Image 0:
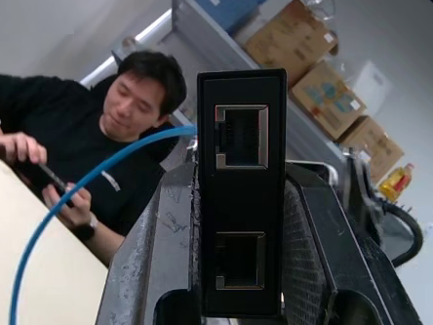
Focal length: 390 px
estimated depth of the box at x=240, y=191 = 88 millimetres.
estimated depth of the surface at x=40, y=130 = 975 millimetres.
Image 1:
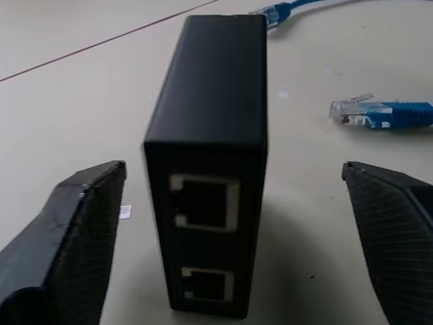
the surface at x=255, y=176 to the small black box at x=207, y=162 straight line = 9 millimetres.
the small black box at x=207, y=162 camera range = 69 millimetres.
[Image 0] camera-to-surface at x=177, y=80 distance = 1001 millimetres.
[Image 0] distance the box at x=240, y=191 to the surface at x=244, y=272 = 19 millimetres.
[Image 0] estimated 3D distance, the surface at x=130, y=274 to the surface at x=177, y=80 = 970 millimetres.
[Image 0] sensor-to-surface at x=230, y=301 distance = 91 millimetres.
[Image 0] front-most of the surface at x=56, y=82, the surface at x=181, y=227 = The surface at x=181, y=227.
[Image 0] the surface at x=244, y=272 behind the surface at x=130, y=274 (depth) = 26 millimetres.
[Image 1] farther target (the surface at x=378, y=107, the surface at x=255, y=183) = The surface at x=378, y=107.
